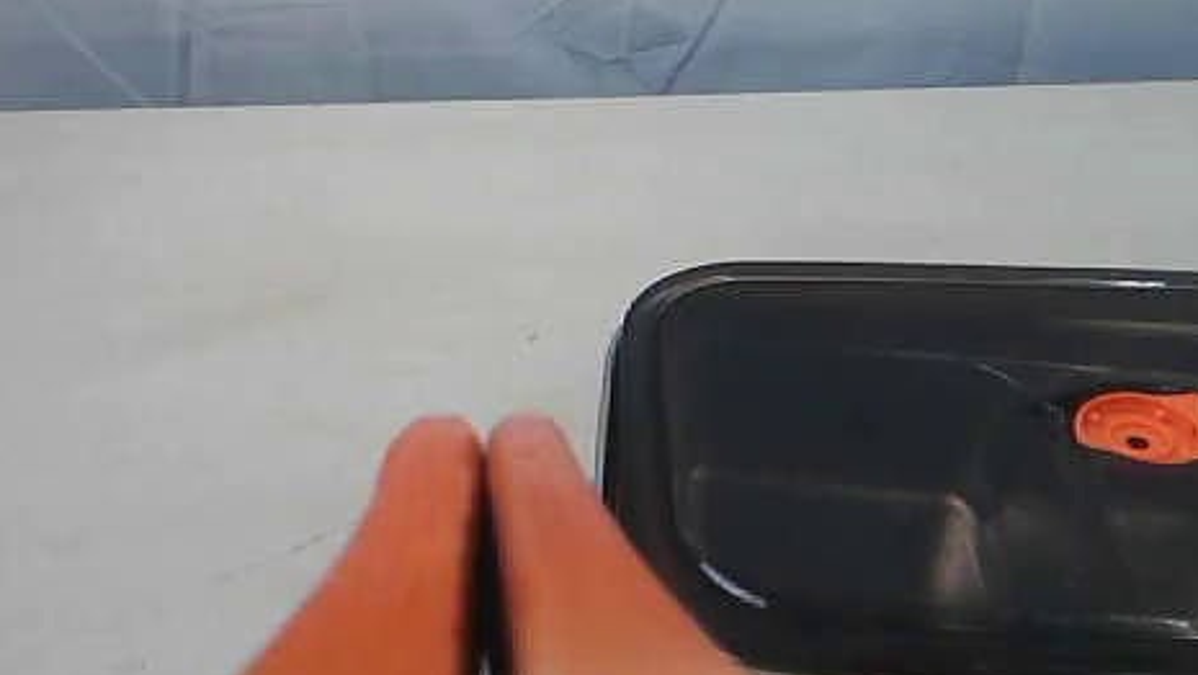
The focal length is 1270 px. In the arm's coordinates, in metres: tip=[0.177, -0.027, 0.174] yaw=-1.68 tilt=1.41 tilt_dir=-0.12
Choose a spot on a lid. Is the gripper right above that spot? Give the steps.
Lid: at (910, 475)
Where the gripper would land: below the image
Offset right in the image ≈ 0.117 m
Offset up in the image ≈ 0.156 m
Image right, in the arm's axes = (cos(yaw), sin(yaw)) = (cos(-1.68), sin(-1.68)) = (-0.109, -0.994)
Image up, in the arm's axes = (-sin(yaw), cos(yaw)) = (0.994, -0.109)
Move = offset right · image right + offset up · image up = 0.117 · (-0.109, -0.994) + 0.156 · (0.994, -0.109) = (0.142, -0.133) m
New position = tip + move = (0.177, -0.027) + (0.142, -0.133) = (0.319, -0.160) m
Length of the move = √(0.142² + (-0.133)²) = 0.195 m
Lined up (within 0.02 m)? 0.195 ≥ 0.02, so no
